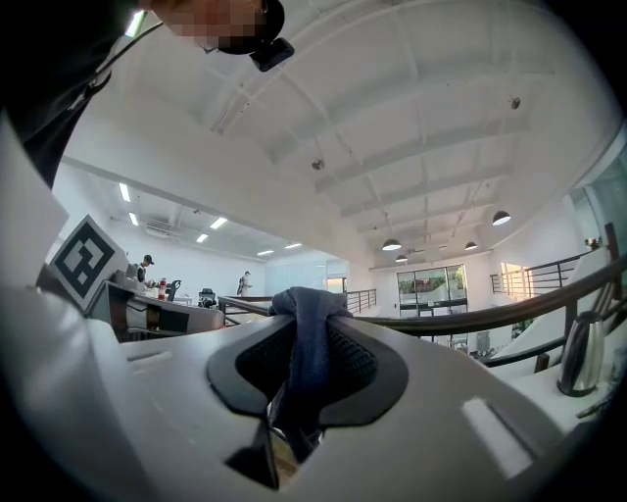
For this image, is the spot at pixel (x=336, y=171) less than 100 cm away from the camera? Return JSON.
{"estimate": false}

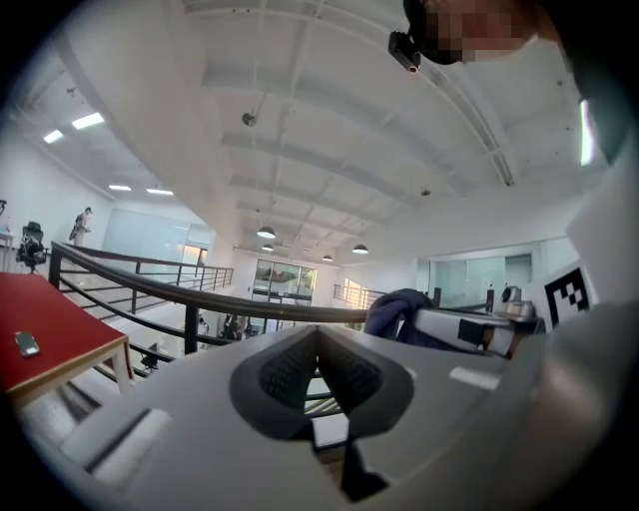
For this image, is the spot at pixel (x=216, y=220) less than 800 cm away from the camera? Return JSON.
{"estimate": true}

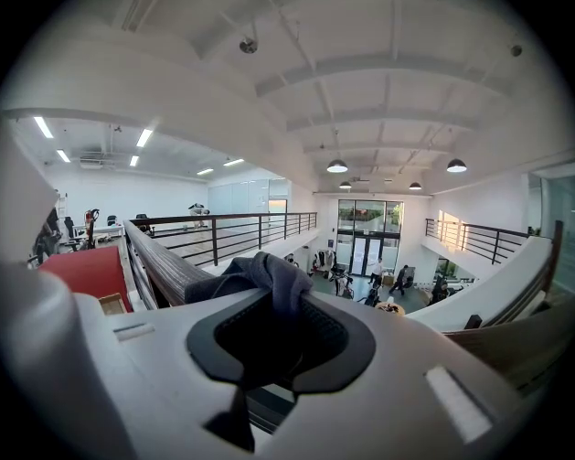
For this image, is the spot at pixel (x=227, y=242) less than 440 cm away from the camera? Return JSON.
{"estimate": true}

